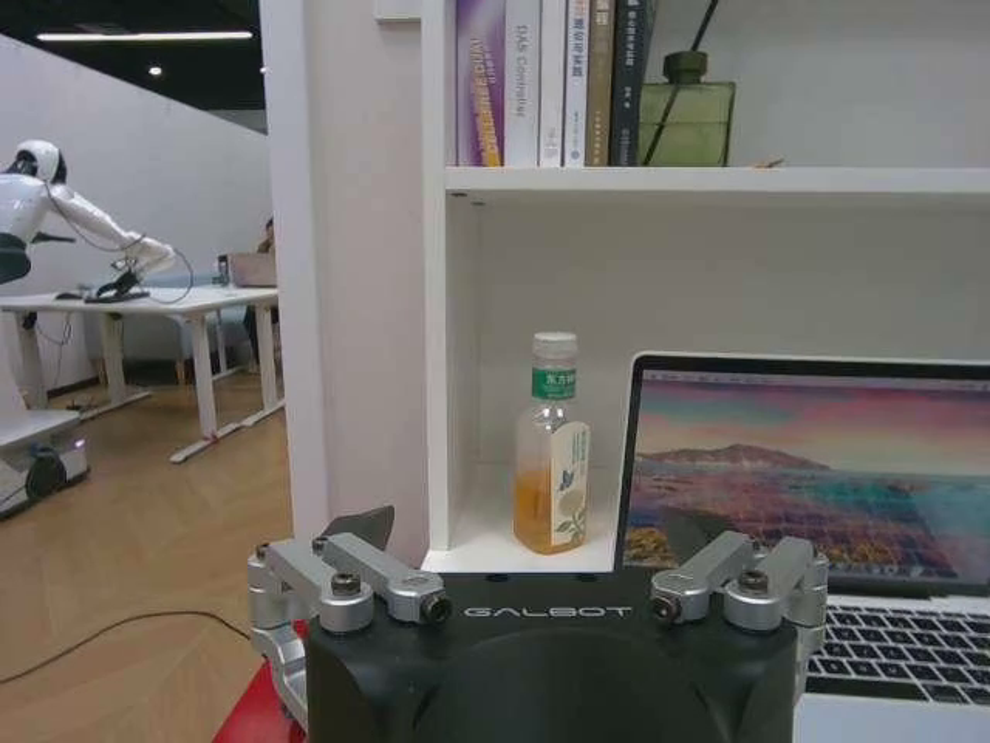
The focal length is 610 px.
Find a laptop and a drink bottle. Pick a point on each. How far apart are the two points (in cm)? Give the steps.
Laptop: pixel (820, 496), depth: about 45.5 cm
Drink bottle: pixel (553, 448), depth: about 54.2 cm
Offset in the image plane: about 19.6 cm
Depth offset = 54.2 - 45.5 = 8.7 cm
Straight-line distance = sqrt(offset in the image plane^2 + depth offset^2) = sqrt(19.6^2 + 8.7^2) = 21.4 cm
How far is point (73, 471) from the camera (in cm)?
257.3
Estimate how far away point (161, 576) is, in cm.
191.0
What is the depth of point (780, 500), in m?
0.460
